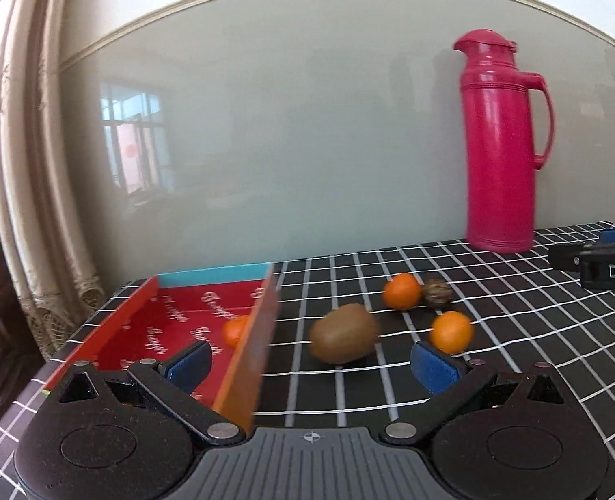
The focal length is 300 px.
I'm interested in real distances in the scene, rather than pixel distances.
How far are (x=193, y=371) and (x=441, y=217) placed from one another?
21.26 inches

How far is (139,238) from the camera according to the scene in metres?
0.577

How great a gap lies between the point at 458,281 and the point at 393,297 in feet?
0.407

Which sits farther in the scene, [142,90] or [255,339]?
[142,90]

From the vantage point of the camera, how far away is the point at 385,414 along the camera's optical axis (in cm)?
20.0

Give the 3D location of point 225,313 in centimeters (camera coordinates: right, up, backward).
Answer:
(-10.5, -8.1, -37.4)

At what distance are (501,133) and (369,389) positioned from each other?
433 millimetres

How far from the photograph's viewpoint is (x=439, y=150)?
0.506 m

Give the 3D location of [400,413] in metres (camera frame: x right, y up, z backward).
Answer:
(0.070, -0.122, -0.198)

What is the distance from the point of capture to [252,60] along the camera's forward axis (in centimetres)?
46.8

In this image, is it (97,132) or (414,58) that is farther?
(97,132)

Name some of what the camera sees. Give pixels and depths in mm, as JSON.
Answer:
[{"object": "red box", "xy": [167, 315], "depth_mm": 384}]

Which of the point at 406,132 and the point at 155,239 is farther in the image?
the point at 155,239

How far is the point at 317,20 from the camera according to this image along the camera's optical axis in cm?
44.0

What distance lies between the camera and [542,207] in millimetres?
523

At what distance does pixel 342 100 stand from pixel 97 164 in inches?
20.62

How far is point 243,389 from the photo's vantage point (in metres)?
0.200

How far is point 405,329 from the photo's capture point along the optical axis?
11.83 inches
